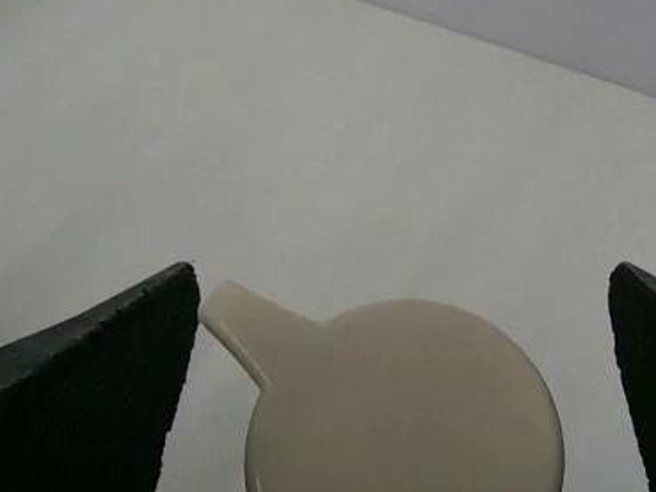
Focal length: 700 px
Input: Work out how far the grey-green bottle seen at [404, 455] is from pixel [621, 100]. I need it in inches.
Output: 14.5 in
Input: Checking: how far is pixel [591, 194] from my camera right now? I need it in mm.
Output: 372 mm
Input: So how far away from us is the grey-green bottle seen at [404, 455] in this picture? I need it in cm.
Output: 10.4 cm
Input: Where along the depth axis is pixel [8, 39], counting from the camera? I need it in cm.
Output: 49.4 cm
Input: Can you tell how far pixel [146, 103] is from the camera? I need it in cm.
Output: 44.6 cm
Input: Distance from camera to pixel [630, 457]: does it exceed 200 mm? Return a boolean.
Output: true
